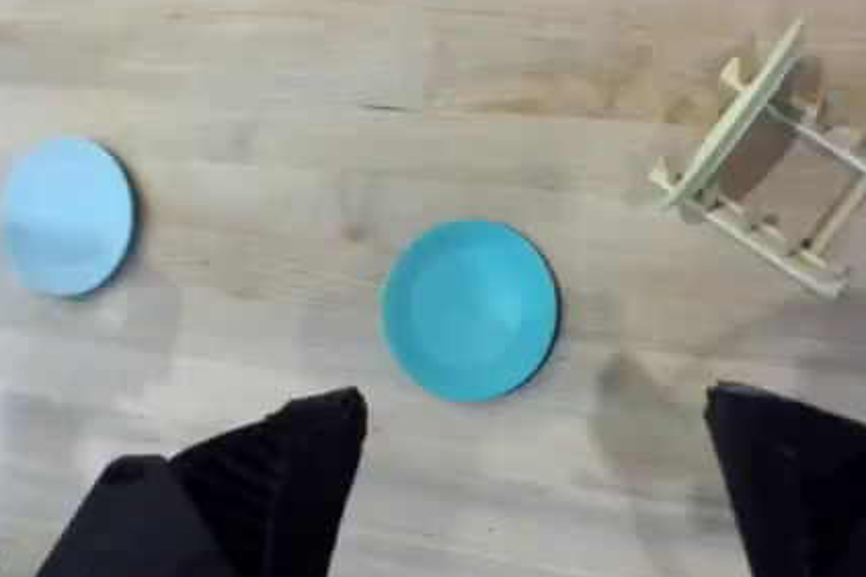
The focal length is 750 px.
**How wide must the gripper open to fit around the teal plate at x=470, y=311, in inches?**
about 4.5 in

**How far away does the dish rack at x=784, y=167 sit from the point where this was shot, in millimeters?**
about 435 mm

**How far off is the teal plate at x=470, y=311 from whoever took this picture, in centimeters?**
about 47.6 cm

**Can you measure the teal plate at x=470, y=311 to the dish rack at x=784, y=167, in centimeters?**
about 20.6 cm

